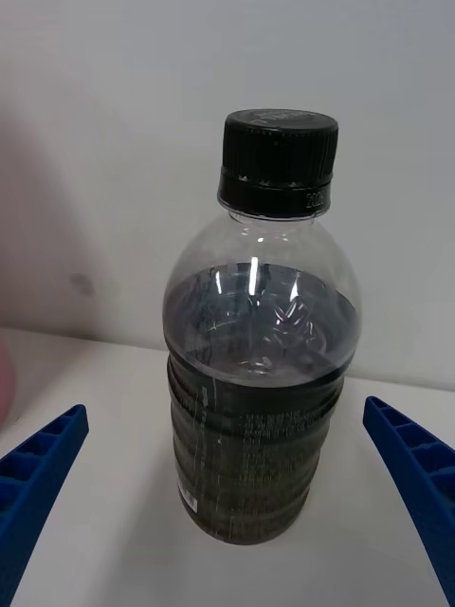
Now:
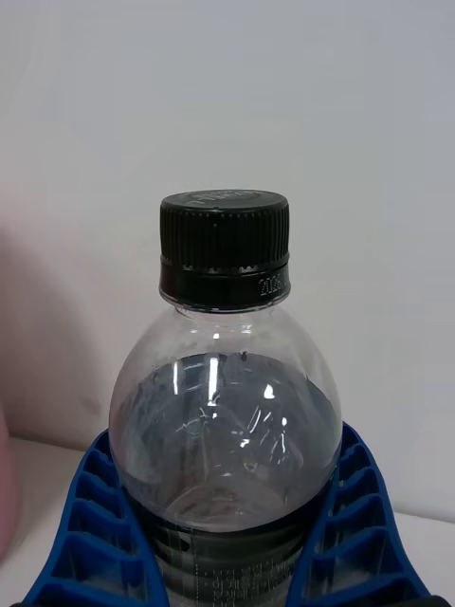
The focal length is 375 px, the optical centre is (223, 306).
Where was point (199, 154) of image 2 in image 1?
out of view
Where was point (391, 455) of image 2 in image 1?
[427, 321]
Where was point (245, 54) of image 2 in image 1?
out of view
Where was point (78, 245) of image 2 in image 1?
[32, 58]
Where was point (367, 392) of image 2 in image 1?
[400, 239]
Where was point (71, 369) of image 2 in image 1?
[51, 238]
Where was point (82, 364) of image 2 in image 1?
[63, 231]
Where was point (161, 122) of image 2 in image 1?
out of view
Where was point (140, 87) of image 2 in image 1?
out of view
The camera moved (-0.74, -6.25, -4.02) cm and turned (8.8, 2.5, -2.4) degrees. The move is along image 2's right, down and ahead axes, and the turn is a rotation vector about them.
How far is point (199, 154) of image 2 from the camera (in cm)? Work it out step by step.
In image 1: out of view, so can't triangulate
Depth by eye ≈ 21.0 cm
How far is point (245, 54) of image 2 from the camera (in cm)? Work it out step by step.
In image 1: out of view, so can't triangulate
Depth by eye ≈ 18.6 cm
